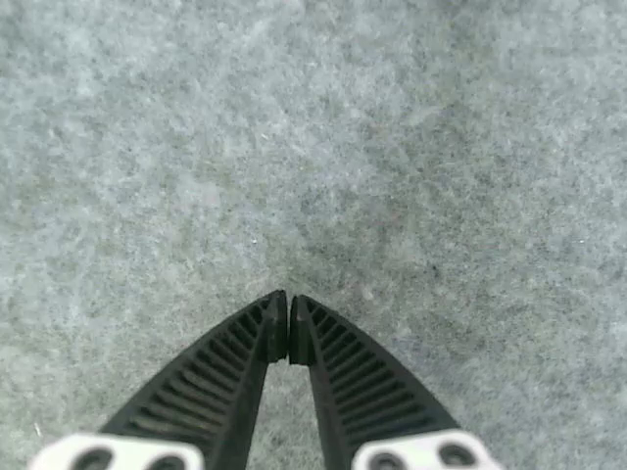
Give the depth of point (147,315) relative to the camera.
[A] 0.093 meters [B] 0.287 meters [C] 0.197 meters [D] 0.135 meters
[D]
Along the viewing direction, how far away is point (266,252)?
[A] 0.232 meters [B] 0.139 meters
[B]
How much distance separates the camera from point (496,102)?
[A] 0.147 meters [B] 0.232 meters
[A]
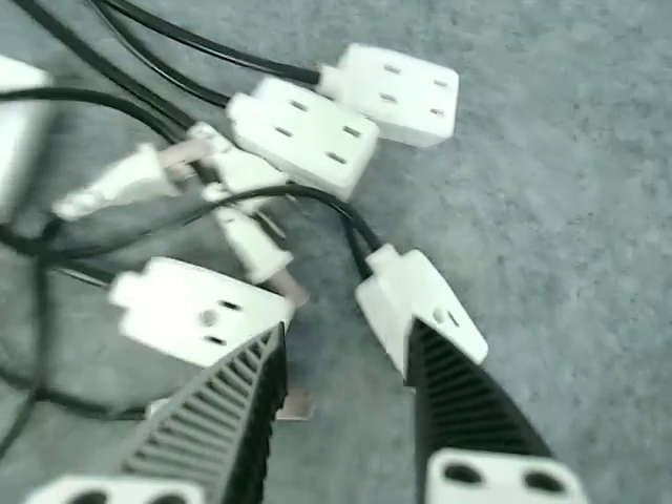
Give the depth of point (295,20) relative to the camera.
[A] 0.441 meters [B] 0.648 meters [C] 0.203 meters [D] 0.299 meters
[C]
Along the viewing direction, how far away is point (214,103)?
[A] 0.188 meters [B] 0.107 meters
[A]
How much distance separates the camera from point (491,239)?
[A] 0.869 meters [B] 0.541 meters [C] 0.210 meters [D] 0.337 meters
[C]
